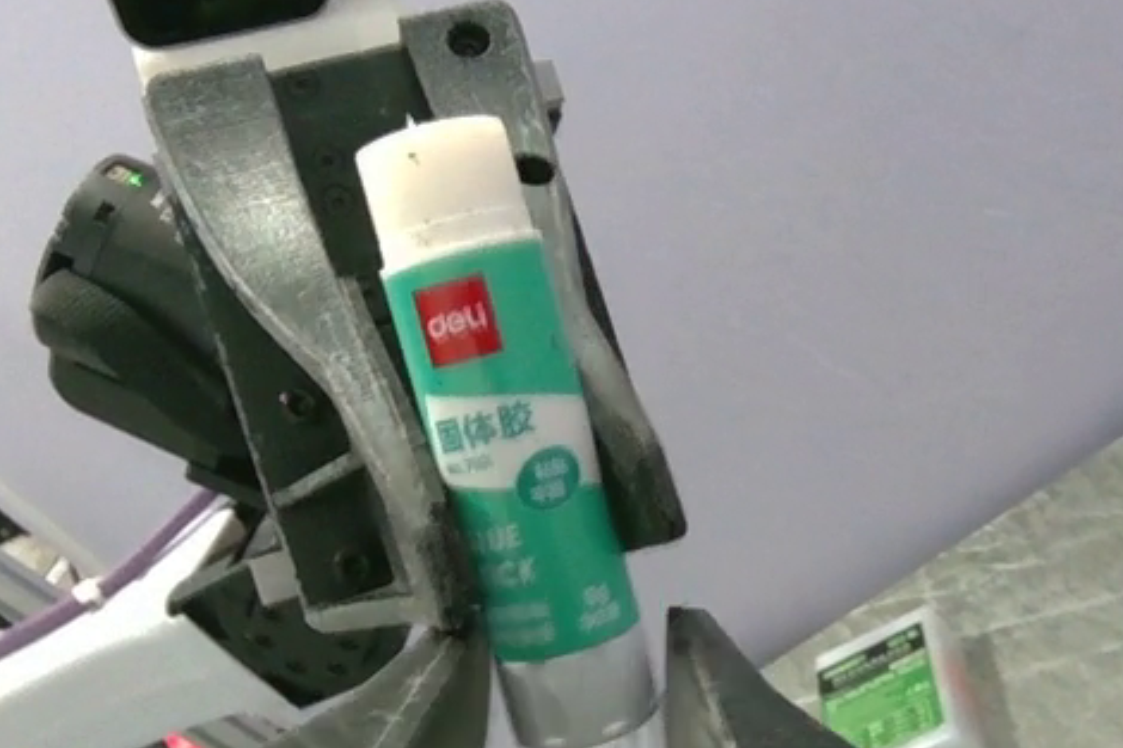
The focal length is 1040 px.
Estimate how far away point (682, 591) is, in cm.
76.4
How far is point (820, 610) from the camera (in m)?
0.78
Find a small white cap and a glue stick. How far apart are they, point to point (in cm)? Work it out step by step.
Small white cap: at (443, 192), depth ≈ 11.7 cm
Glue stick: at (471, 297), depth ≈ 11.5 cm
Difference across the image ≈ 1.3 cm
Depth difference = 11.7 − 11.5 = 0.2 cm
Distance = √(difference across the image² + depth difference²) = √(1.3² + 0.2²) = 1.3 cm
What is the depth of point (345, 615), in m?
0.17
